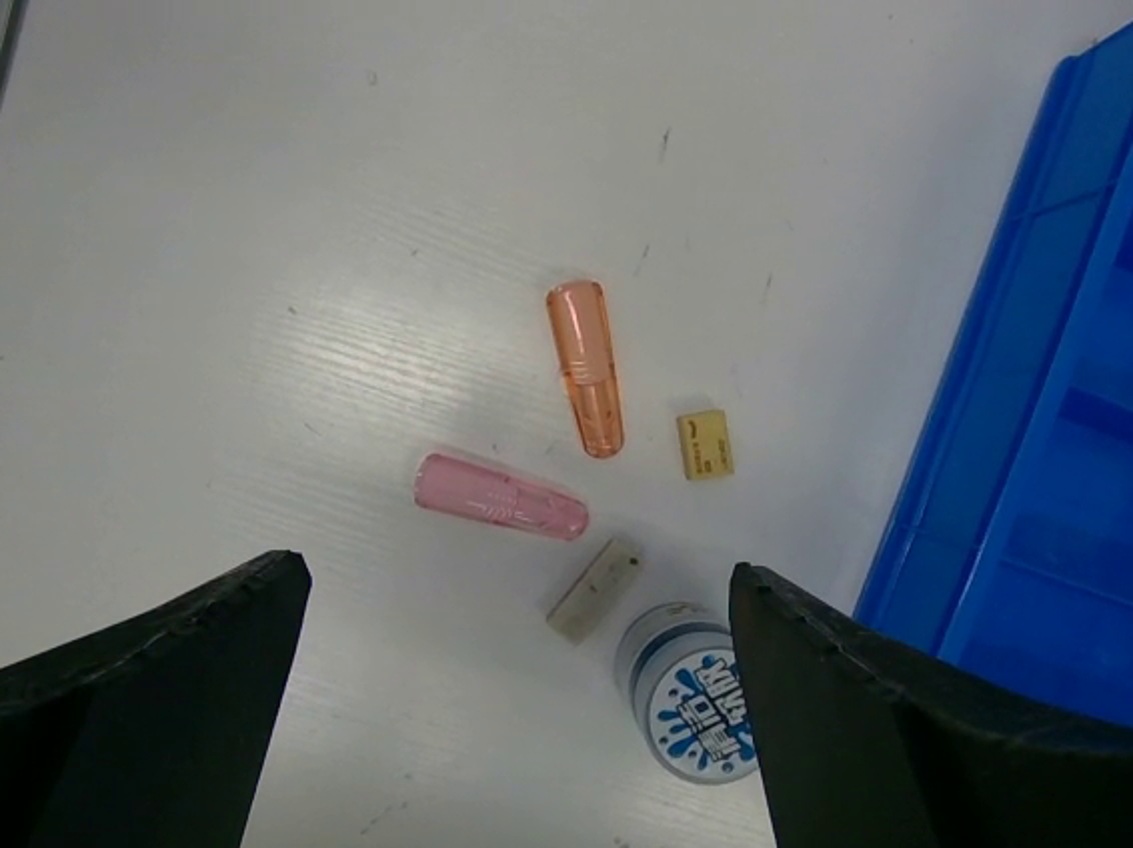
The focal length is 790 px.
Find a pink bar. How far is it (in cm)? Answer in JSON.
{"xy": [457, 489], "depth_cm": 37.5}
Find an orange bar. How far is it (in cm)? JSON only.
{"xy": [577, 305], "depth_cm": 37.1}
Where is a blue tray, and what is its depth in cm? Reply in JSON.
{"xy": [1031, 559], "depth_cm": 41.0}
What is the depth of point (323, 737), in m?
0.40
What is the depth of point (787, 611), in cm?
11.6
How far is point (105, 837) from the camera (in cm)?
8.5
